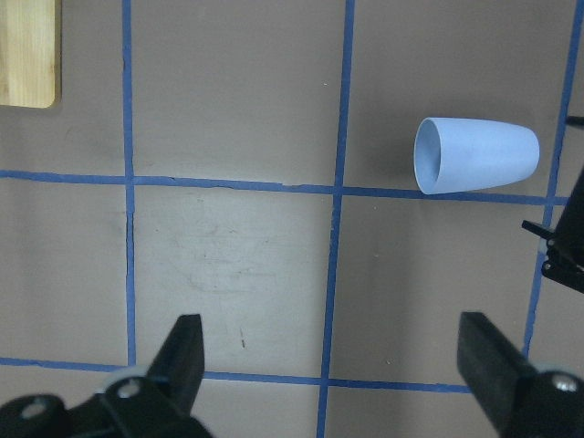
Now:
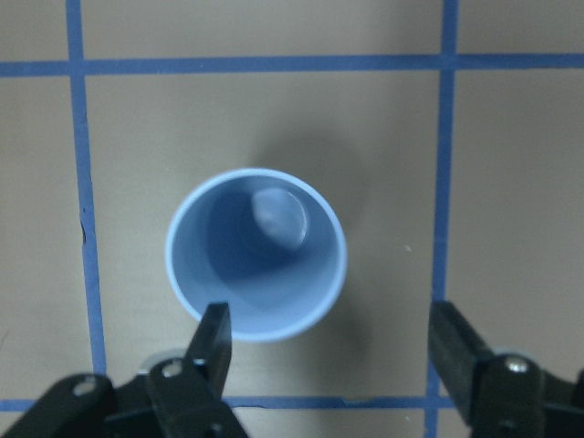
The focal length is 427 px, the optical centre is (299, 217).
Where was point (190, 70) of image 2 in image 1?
out of view
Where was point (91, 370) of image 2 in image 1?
[122, 155]
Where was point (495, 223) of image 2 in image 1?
[384, 71]
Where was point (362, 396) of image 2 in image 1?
[295, 184]
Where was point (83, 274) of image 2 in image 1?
[121, 89]
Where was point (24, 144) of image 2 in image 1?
[89, 0]
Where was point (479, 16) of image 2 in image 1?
out of view
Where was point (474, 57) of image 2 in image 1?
out of view
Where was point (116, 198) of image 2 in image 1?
[145, 39]
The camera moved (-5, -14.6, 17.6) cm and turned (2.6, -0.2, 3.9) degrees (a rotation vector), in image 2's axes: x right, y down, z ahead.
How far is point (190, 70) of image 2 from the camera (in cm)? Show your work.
In image 1: out of view, so can't triangulate
Depth ≈ 28.1 cm
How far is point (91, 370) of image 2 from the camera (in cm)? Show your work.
In image 1: (122, 155)
Lens distortion: small
Corrected for the turn = (122, 155) rotated by (-2.6, 0.2, -3.9) degrees = (121, 187)
Parallax in y = 187 − 370 = -183 px
Pixels from centre = 187 − 217 = -30 px
Depth = (focal length × move down − pixels from centre × move ahead) / parallax = (427 × (-14.6) − (-30) × 17.6) / (-183) = (-6234.2 − (-528)) / (-183) = -5706.2 / (-183) = 31.2 cm
